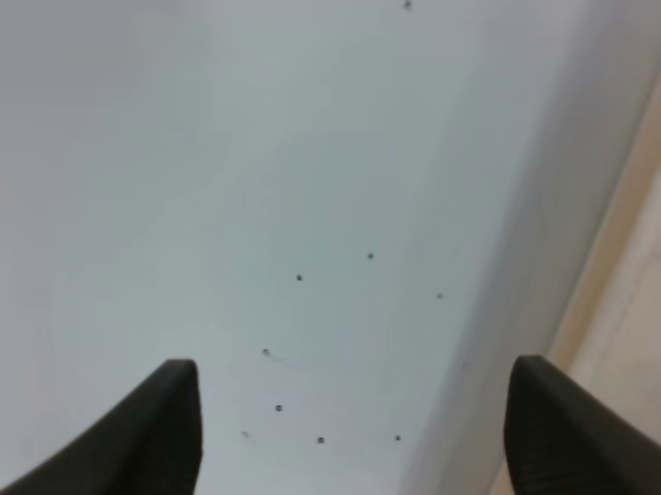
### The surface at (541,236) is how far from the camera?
24.4 centimetres

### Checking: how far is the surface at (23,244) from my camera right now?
25.7 centimetres

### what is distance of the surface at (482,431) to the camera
26.2 centimetres

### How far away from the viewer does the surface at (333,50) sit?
23.3 centimetres

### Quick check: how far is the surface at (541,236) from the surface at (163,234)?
14.9 centimetres

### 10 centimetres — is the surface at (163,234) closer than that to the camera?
No

